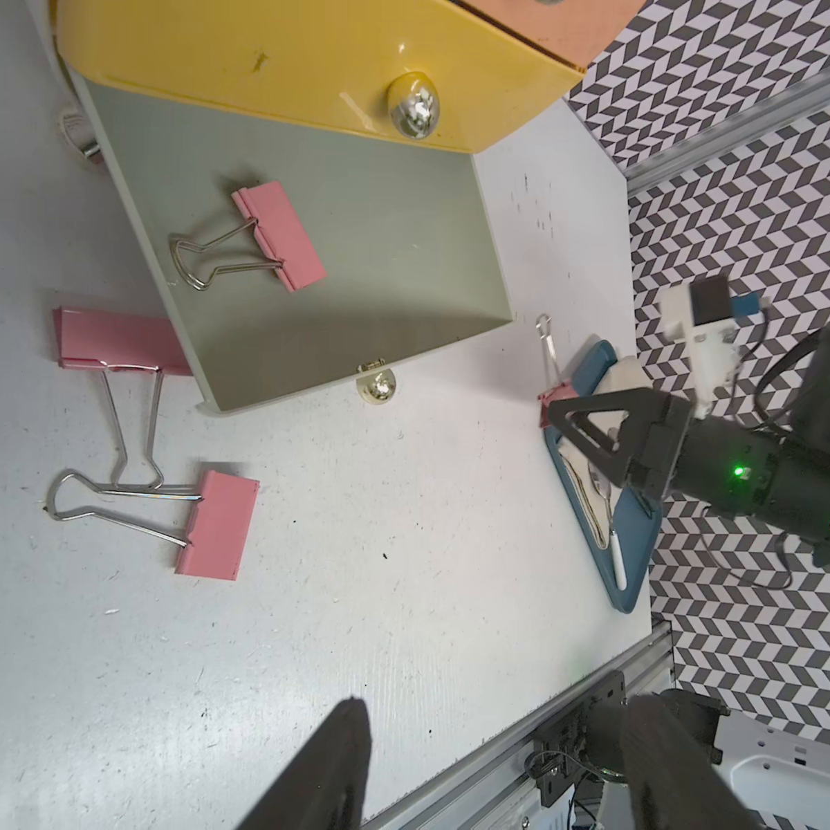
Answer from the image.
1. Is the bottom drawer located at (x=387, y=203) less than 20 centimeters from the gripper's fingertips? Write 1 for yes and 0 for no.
0
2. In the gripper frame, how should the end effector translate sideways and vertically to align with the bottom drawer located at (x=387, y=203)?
left by 5.5 centimeters, up by 8.3 centimeters
